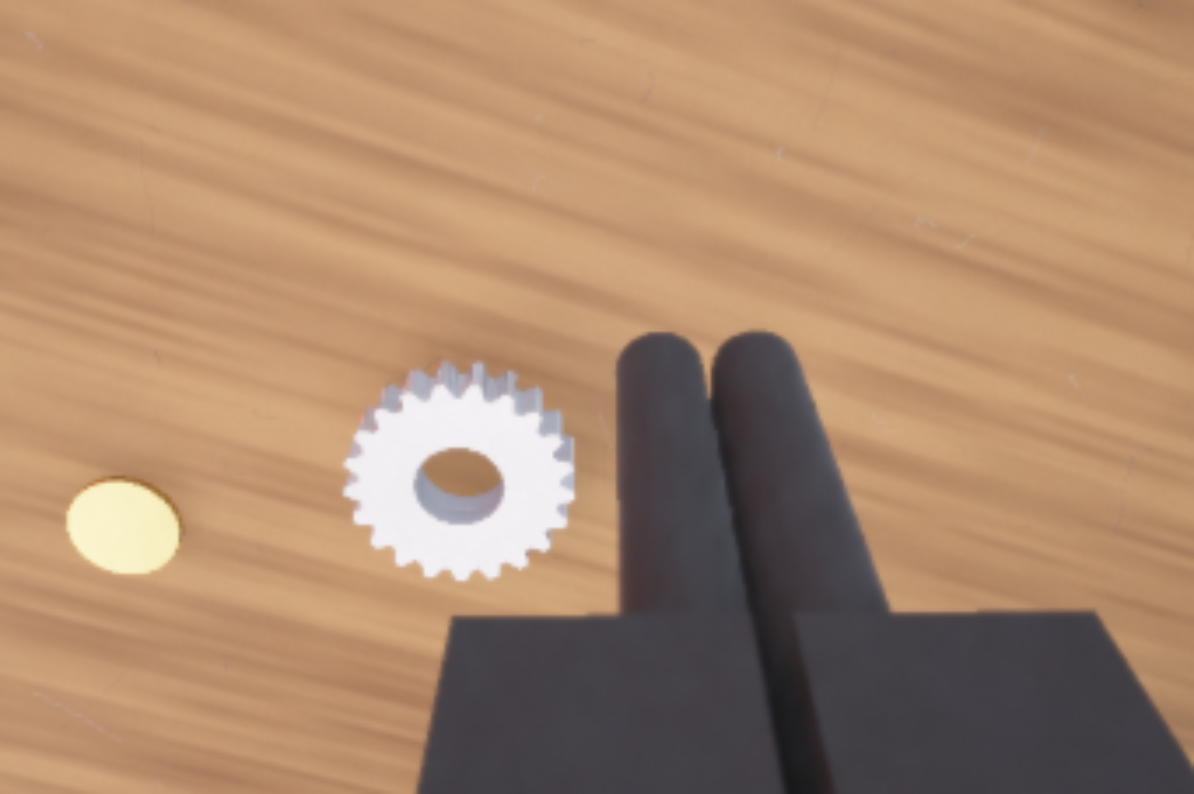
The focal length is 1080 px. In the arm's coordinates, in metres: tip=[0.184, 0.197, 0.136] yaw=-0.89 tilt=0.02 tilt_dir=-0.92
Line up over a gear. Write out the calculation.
Gear: at (439, 512)
Going straight down, the gripper lands at: (666, 230)
Gap right in the picture ≈ -0.040 m
Gap up in the picture ≈ -0.049 m
Picture right, in the arm's axes = (cos(yaw), sin(yaw)) = (cos(-0.89), sin(-0.89)) = (0.629, -0.777)
Picture up, in the arm's axes = (-sin(yaw), cos(yaw)) = (0.777, 0.629)
Move = gap right × picture right + gap up × picture up = -0.040 × (0.629, -0.777) + (-0.049) × (0.777, 0.629) = (-0.063, 0.000) m
New position = tip + move = (0.184, 0.197) + (-0.063, 0.000) = (0.121, 0.197) m
Distance to move = √((-0.063)² + 0.000²) = 0.063 m
Lined up already (within 0.02 m)? 0.063 ≥ 0.02, so no
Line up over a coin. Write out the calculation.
Coin: at (124, 526)
Going straight down, the gripper lands at: (666, 230)
Gap right in the picture ≈ -0.097 m
Gap up in the picture ≈ -0.054 m
Picture right, in the arm's axes = (cos(yaw), sin(yaw)) = (cos(-0.89), sin(-0.89)) = (0.629, -0.777)
Picture up, in the arm's axes = (-sin(yaw), cos(yaw)) = (0.777, 0.629)
Move = gap right × picture right + gap up × picture up = -0.097 × (0.629, -0.777) + (-0.054) × (0.777, 0.629) = (-0.103, 0.041) m
New position = tip + move = (0.184, 0.197) + (-0.103, 0.041) = (0.081, 0.238) m
Distance to move = √((-0.103)² + 0.041²) = 0.111 m
Lined up already (within 0.02 m)? 0.111 ≥ 0.02, so no
